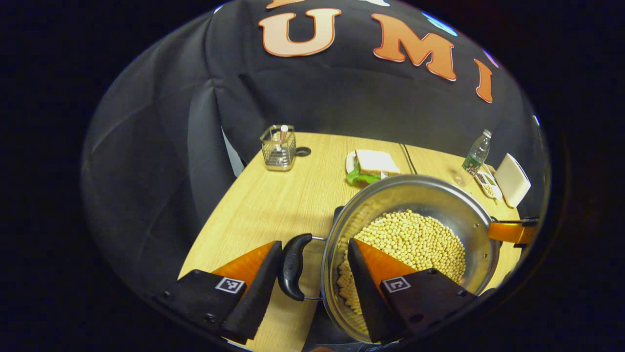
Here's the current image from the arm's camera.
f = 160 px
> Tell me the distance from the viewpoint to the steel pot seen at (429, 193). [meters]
about 0.194m
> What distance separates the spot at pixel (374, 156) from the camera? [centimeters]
about 39.3cm
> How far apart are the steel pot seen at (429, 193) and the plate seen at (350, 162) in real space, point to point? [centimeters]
about 23.0cm
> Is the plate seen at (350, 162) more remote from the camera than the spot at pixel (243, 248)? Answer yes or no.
yes
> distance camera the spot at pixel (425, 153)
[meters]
about 0.489m
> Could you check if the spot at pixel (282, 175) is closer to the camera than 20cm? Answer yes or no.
no
